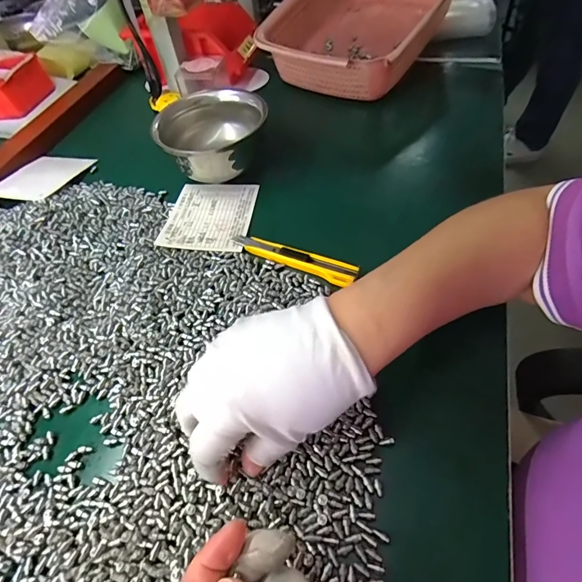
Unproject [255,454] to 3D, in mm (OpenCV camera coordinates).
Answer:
(-21, 100, 236)

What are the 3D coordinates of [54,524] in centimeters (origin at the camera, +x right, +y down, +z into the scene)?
(-15.2, 15.1, 24.7)

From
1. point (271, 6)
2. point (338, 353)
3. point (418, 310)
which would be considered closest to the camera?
point (338, 353)

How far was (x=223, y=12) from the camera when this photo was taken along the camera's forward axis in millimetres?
601

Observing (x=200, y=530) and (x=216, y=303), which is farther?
(x=216, y=303)

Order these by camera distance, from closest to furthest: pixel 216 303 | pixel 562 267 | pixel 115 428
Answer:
1. pixel 562 267
2. pixel 115 428
3. pixel 216 303

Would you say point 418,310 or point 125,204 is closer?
point 418,310

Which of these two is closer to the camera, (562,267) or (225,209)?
(562,267)

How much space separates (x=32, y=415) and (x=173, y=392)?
0.112 m

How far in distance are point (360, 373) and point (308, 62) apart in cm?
44.2

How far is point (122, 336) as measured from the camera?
328mm

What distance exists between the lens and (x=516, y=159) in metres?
1.715

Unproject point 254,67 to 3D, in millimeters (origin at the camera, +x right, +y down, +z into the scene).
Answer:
(-58, -360, 626)

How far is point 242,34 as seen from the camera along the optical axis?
616 millimetres

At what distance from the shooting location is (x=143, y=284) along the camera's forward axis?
357 mm

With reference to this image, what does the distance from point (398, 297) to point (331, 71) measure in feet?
1.286

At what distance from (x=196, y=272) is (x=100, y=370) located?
0.117 metres

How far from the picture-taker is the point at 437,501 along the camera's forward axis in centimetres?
29.3

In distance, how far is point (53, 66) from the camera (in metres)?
0.608

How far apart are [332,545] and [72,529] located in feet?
0.541

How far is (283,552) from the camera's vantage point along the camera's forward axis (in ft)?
0.591

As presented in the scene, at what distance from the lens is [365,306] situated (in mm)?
217

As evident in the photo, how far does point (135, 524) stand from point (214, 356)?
12.1 cm
